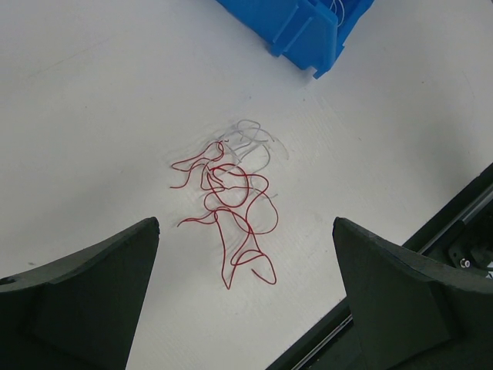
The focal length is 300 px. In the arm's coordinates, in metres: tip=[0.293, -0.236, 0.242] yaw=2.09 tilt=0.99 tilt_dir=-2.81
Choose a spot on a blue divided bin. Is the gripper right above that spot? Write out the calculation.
Blue divided bin: at (306, 31)
Spot straight below the gripper: (196, 218)
Gap right in the picture ≈ 0.111 m
Gap up in the picture ≈ 0.211 m
Picture right, in the arm's axes = (cos(yaw), sin(yaw)) = (cos(2.09), sin(2.09)) = (-0.496, 0.868)
Picture up, in the arm's axes = (-sin(yaw), cos(yaw)) = (-0.868, -0.496)
Move = gap right × picture right + gap up × picture up = 0.111 × (-0.496, 0.868) + 0.211 × (-0.868, -0.496) = (-0.238, -0.008) m
Goal = tip + move = (0.293, -0.236) + (-0.238, -0.008) = (0.055, -0.244) m
Distance to move = √((-0.238)² + (-0.008)²) = 0.238 m
Lined up (within 0.02 m)? 0.238 ≥ 0.02, so no
